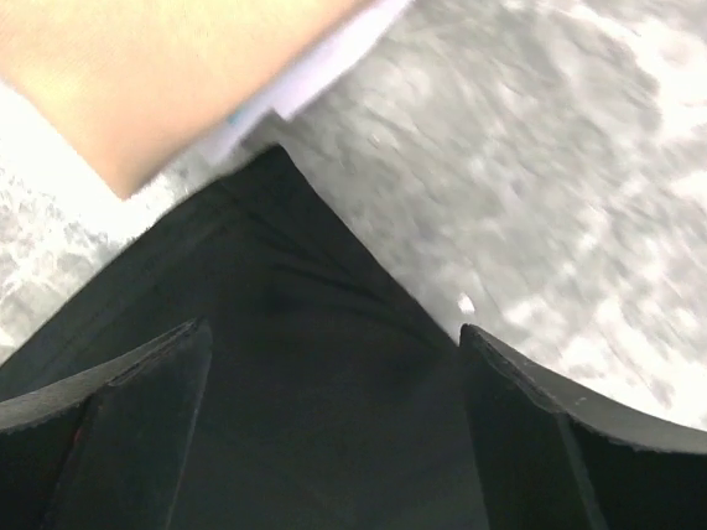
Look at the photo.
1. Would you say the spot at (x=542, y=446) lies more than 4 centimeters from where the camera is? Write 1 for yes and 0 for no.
1
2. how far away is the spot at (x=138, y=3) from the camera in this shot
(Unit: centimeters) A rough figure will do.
9
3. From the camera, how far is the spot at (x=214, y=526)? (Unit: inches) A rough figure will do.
9
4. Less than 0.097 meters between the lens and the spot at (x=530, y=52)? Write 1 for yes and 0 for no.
0
